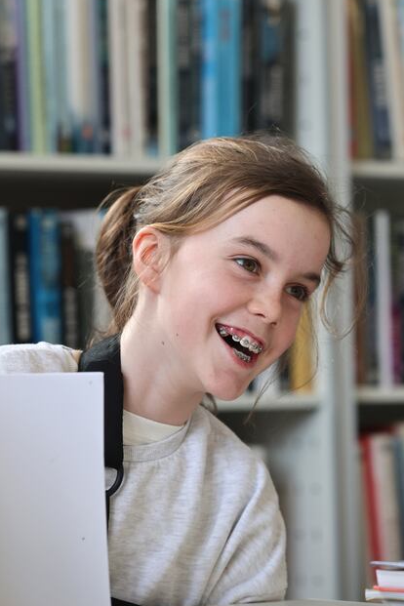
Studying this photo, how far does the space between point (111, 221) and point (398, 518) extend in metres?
0.91

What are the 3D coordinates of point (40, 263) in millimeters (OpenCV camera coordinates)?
(-253, -61, 2227)

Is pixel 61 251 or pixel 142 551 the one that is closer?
pixel 142 551

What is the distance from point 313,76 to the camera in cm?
237

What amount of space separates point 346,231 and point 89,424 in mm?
838

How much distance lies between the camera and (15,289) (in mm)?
2216

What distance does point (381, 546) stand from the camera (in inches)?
95.2

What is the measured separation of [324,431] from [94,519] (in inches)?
43.8

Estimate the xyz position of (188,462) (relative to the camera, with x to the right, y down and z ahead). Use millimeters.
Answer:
(-15, 186, 1671)

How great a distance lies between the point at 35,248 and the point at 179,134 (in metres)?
0.31

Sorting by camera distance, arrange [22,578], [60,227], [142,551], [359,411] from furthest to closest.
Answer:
[359,411], [60,227], [142,551], [22,578]

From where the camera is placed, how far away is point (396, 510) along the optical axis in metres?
2.45

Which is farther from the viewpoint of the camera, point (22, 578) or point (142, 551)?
point (142, 551)

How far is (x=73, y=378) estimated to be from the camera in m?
1.26

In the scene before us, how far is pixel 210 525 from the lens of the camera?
1.66m

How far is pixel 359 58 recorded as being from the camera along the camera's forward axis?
2457mm

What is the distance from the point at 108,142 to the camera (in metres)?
2.28

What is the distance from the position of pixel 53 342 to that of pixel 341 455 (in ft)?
1.69

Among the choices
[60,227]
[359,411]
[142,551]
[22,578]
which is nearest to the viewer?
[22,578]

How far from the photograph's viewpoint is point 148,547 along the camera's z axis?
62.8 inches

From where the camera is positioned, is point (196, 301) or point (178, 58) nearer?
point (196, 301)

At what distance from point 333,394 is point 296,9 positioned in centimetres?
66

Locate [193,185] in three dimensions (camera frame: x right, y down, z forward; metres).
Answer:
(-0.01, -0.14, 1.67)
